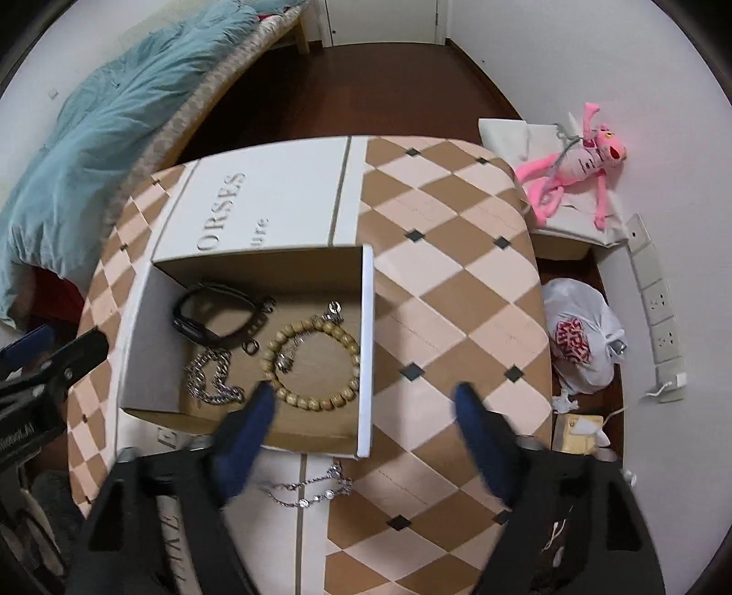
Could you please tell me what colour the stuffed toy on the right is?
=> The stuffed toy is pink.
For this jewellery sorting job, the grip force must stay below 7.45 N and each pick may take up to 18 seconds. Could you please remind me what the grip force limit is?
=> Below 7.45 N.
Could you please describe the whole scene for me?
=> An open box holding a beaded bracelet, a dark wristband and a chain sits on a table with a diamond pattern, and another bracelet lies just outside it. A bed is at the upper left, and a stuffed toy, a plastic bag and wall sockets are on the right. Parts of a robot or gripper show at the lower edge.
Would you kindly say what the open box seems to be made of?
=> It seems to be made of cardboard.
What's the camera's distance to the table at 457,283? Roughly is fine. Don't use digits.
=> twenty-three centimetres
